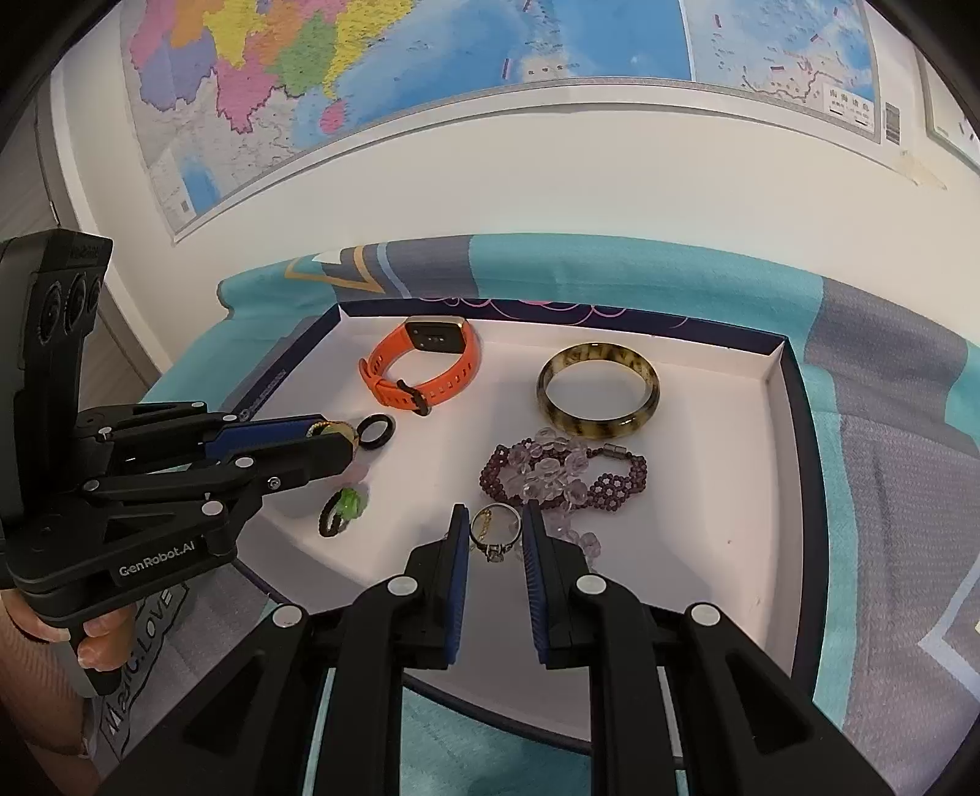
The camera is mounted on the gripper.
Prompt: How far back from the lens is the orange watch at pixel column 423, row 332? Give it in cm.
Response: About 22.2 centimeters

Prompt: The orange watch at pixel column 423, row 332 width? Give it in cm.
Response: About 6.7 centimeters

